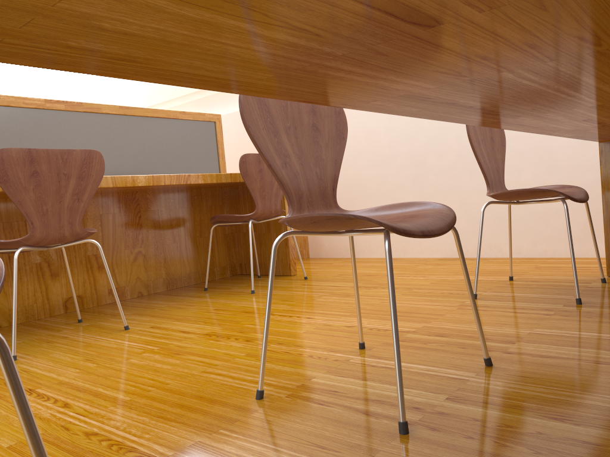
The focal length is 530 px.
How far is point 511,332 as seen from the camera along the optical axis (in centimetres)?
151

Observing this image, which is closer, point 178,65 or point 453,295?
point 178,65

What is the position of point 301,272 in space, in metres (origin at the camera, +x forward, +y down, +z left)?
(3.20, 0.27, 0.02)

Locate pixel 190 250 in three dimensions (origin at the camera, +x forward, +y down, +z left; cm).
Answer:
(307, 13, 67)

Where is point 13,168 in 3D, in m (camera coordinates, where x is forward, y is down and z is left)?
(1.72, -0.20, 0.95)

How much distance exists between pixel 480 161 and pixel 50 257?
194 centimetres

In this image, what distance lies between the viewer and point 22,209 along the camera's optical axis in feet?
5.78

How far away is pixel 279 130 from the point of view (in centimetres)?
123

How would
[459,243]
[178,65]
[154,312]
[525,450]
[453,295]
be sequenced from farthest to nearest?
[154,312]
[453,295]
[459,243]
[525,450]
[178,65]

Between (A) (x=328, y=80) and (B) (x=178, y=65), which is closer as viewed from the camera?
(B) (x=178, y=65)

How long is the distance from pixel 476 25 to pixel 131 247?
258cm

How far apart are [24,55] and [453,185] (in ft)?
9.83

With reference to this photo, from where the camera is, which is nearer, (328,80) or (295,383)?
(328,80)

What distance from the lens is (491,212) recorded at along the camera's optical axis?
3057 millimetres

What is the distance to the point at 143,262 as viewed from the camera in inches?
112

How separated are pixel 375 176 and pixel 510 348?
2.27 m

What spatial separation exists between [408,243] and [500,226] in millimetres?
601

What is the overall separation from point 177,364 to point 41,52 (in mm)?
1211

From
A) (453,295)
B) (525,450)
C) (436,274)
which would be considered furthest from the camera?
(436,274)

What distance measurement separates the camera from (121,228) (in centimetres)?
274

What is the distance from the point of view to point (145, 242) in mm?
2849

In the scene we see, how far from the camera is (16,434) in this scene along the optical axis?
1.09 meters

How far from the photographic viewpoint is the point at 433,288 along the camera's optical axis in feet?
7.52
